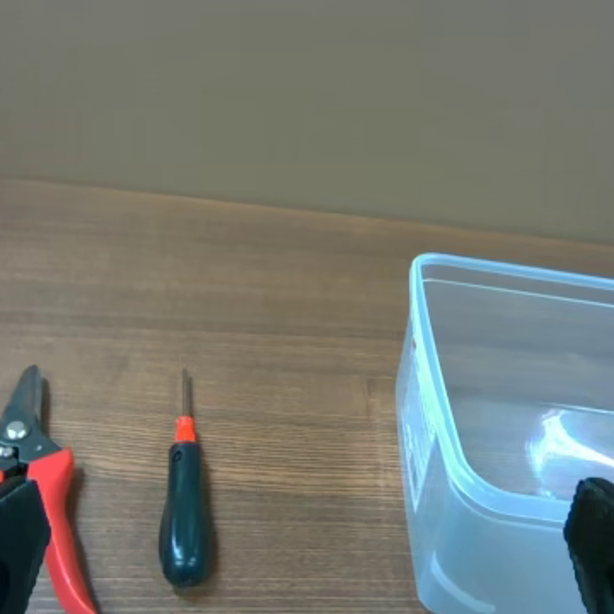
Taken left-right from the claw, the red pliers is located 14.7 centimetres left.
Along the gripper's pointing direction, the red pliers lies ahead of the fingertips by 15.1 centimetres.
